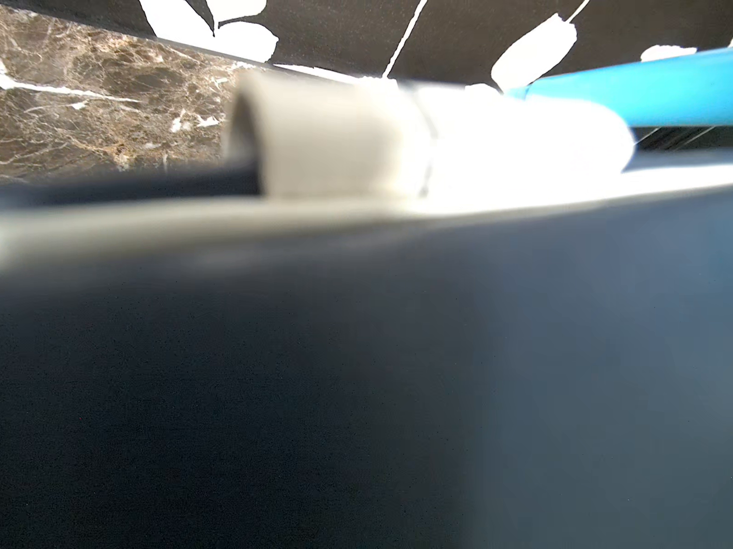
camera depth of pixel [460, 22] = 34.6 cm
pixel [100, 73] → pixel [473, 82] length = 42.0 cm
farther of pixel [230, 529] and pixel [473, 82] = pixel [473, 82]
